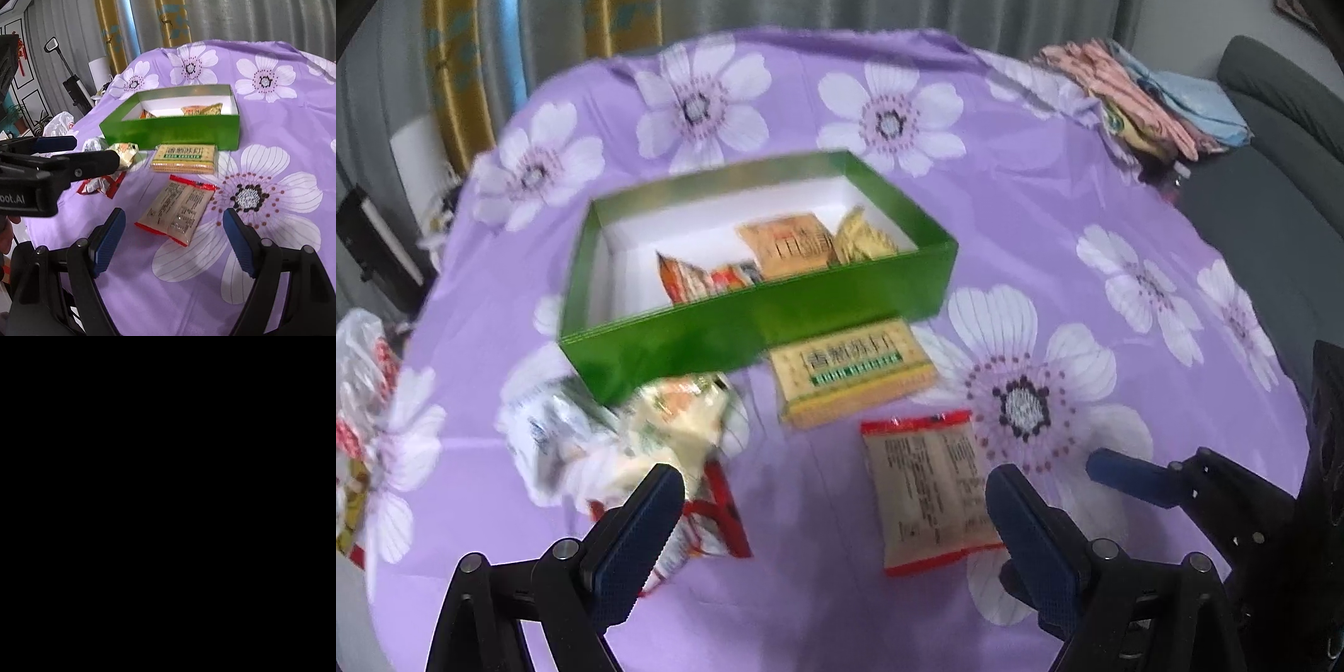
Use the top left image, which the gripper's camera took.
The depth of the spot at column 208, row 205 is 193 millimetres.
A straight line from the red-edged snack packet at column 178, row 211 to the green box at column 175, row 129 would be 141 millimetres long.
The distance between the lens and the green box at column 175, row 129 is 263 millimetres.
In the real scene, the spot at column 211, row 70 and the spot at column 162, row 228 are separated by 585 millimetres, point to point.
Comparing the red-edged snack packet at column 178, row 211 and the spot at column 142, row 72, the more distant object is the spot at column 142, row 72.
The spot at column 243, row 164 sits 231 millimetres from the camera.
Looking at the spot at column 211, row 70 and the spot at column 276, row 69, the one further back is the spot at column 211, row 70.
